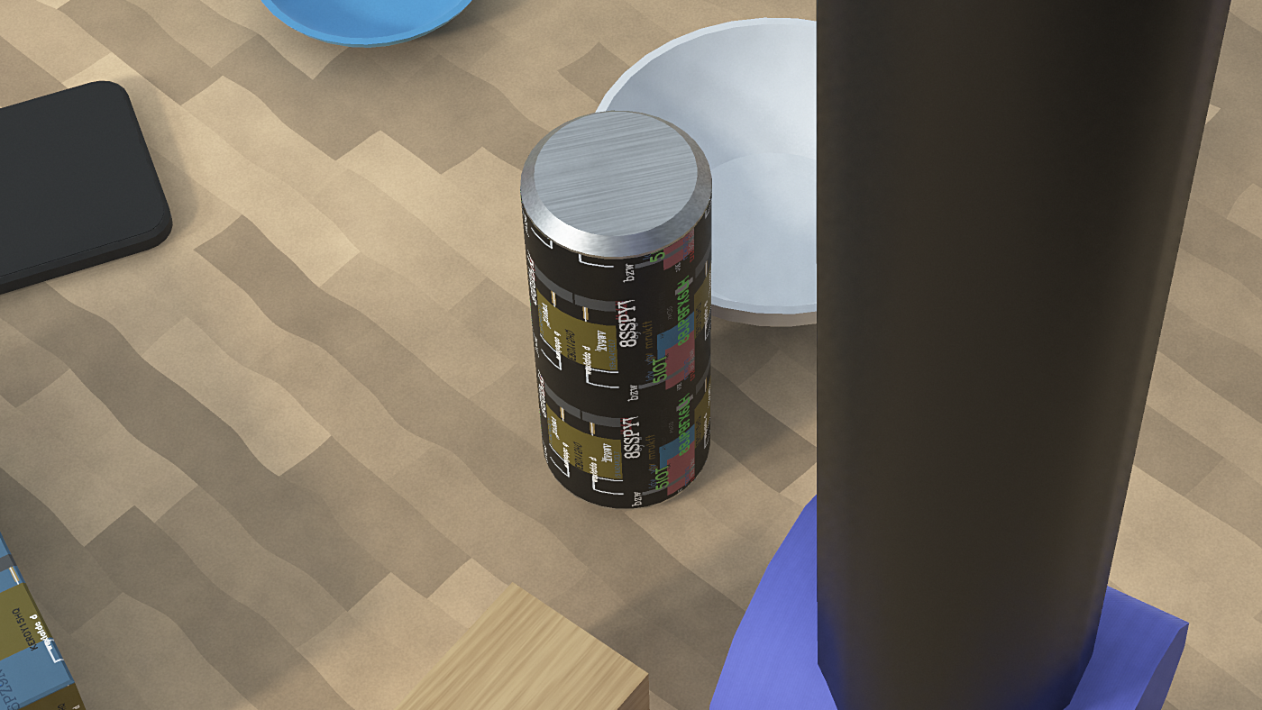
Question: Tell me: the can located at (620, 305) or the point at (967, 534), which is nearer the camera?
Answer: That would be the point at (967, 534).

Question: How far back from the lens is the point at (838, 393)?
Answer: It's 0.432 m away.

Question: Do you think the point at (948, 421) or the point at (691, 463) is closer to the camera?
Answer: The point at (948, 421) is nearer.

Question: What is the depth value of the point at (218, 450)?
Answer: It's 0.805 m away.

